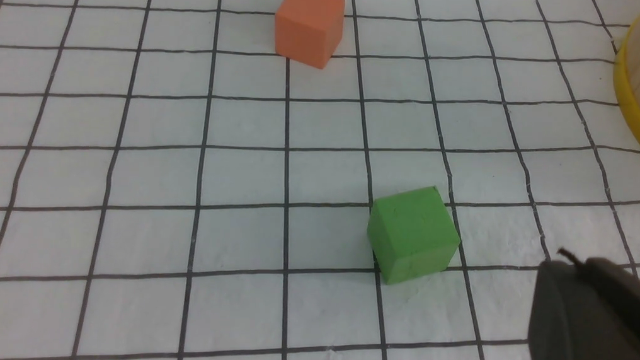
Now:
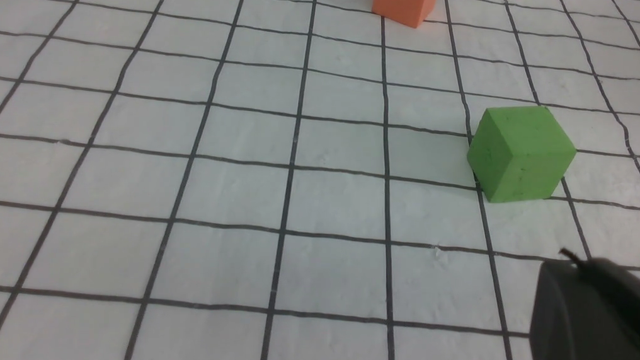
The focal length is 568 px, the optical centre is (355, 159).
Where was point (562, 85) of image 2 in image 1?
[469, 122]
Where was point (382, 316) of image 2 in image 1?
out of view
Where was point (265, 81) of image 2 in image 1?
[163, 168]
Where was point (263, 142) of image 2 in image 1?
[161, 247]
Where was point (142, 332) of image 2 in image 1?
out of view
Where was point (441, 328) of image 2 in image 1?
out of view
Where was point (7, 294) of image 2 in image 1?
out of view
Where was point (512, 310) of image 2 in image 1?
out of view
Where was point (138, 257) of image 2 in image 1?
out of view
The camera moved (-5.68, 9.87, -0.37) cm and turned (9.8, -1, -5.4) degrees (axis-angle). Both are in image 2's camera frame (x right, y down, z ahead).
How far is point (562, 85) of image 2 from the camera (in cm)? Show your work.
In image 1: (469, 122)
Lens distortion: small
With the camera's turn undone = (469, 122) rotated by (-9.8, 1, 5.4) degrees = (478, 231)
Disparity in y = 231 - 85 = 146 px
Pixels from centre = 231 - 159 = 72 px
Depth = (focal length × move down - pixels from centre × move ahead) / disparity = (568 × 9.87 - 72 × (-0.37)) / 146 = (5606.16 - (-26.64)) / 146 = 5632.8 / 146 = 38.6 cm
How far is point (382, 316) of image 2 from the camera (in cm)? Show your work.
In image 1: out of view, so can't triangulate
Estimated depth ≈ 23.9 cm
